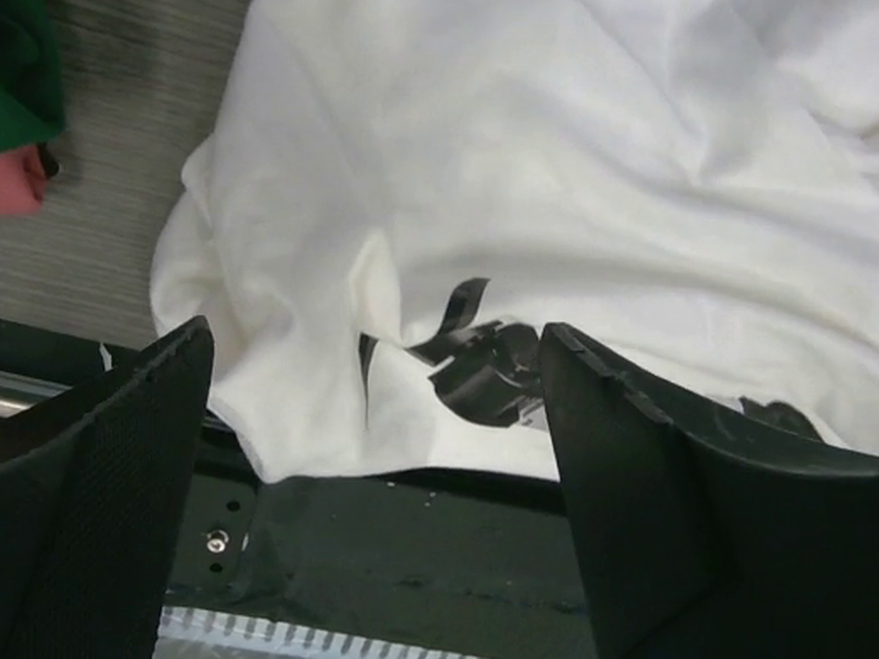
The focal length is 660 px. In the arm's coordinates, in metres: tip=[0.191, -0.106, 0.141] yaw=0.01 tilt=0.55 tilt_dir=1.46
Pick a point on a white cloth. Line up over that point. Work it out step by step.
White cloth: at (569, 81)
Where the gripper would land: (367, 239)
Gap right in the picture: about 0.077 m
Gap up in the picture: about 0.048 m
Picture right, in the arm's axes = (cos(yaw), sin(yaw)) = (cos(0.01), sin(0.01)) = (1.000, 0.010)
Picture up, in the arm's axes = (-sin(yaw), cos(yaw)) = (-0.010, 1.000)
Move = gap right * picture right + gap up * picture up = 0.077 * (1.000, 0.010) + 0.048 * (-0.010, 1.000) = (0.077, 0.049) m
Goal = tip + move = (0.191, -0.106) + (0.077, 0.049) = (0.268, -0.057) m
Distance to move = sqrt(0.077^2 + 0.049^2) = 0.091 m
Lined up before moving (within 0.02 m)? 0.091 >= 0.02, so no
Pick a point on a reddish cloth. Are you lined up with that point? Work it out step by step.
Reddish cloth: at (2, 182)
Where the gripper would land: (367, 239)
Gap right in the picture: about -0.128 m
Gap up in the picture: about 0.015 m
Picture right, in the arm's axes = (cos(yaw), sin(yaw)) = (cos(0.01), sin(0.01)) = (1.000, 0.010)
Picture up, in the arm's axes = (-sin(yaw), cos(yaw)) = (-0.010, 1.000)
Move = gap right * picture right + gap up * picture up = -0.128 * (1.000, 0.010) + 0.015 * (-0.010, 1.000) = (-0.128, 0.014) m
Goal = tip + move = (0.191, -0.106) + (-0.128, 0.014) = (0.063, -0.092) m
Distance to move = sqrt((-0.128)^2 + 0.014^2) = 0.129 m
Lined up (within 0.02 m)? 0.129 >= 0.02, so no
